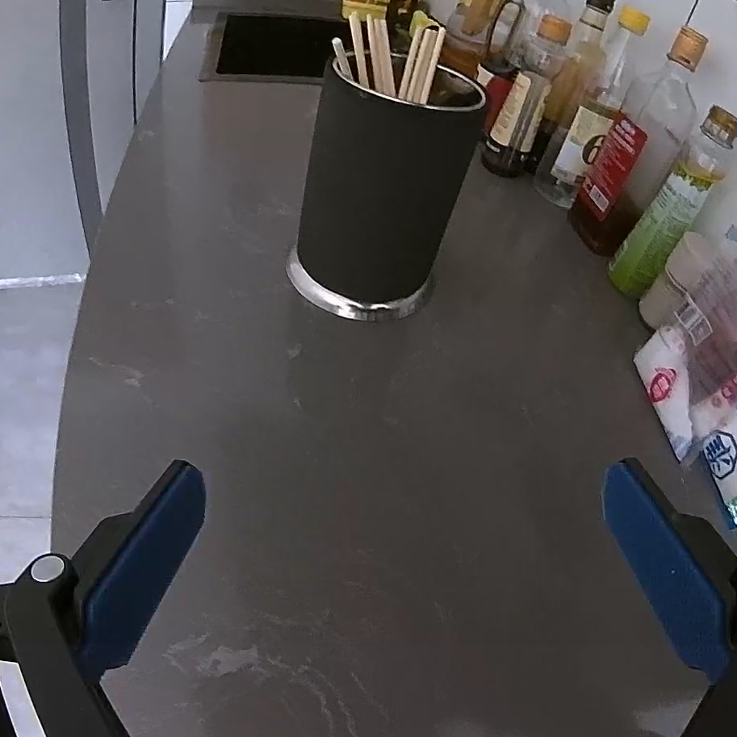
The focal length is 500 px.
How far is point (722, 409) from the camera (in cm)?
31.9
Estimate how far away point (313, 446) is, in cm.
28.2
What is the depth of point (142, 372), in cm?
28.3
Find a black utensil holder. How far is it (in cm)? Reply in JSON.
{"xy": [389, 163], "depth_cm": 27.8}
